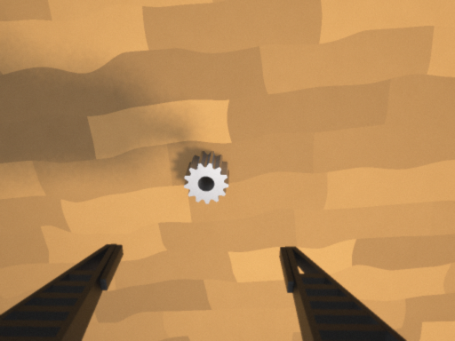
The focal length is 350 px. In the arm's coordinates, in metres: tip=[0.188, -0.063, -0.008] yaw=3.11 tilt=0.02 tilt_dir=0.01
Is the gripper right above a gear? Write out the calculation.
Gear: at (206, 184)
Going straight down, the gripper lands at: (213, 170)
Error right in the picture ≈ -0.005 m
Error up in the picture ≈ -0.012 m
Picture right, in the arm's axes = (cos(yaw), sin(yaw)) = (cos(3.11), sin(3.11)) = (-1.000, 0.032)
Picture up, in the arm's axes = (-sin(yaw), cos(yaw)) = (-0.032, -1.000)
Move = error right · picture right + error up · picture up = -0.005 · (-1.000, 0.032) + (-0.012) · (-0.032, -1.000) = (0.005, 0.012) m
Target = tip + move = (0.188, -0.063) + (0.005, 0.012) = (0.193, -0.051) m
Distance to move = √(0.005² + 0.012²) = 0.013 m
Lined up (within 0.02 m)? 0.013 < 0.02, so yes
